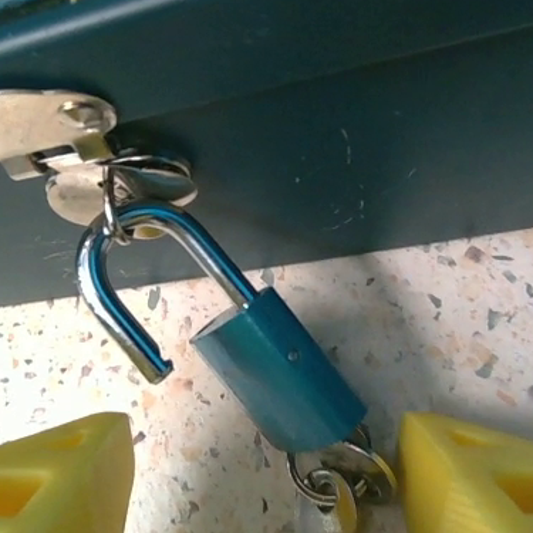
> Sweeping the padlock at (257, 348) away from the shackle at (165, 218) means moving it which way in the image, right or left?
right
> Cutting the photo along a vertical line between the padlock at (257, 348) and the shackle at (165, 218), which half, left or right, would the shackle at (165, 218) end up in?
left
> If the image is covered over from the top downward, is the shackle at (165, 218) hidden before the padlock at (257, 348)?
yes
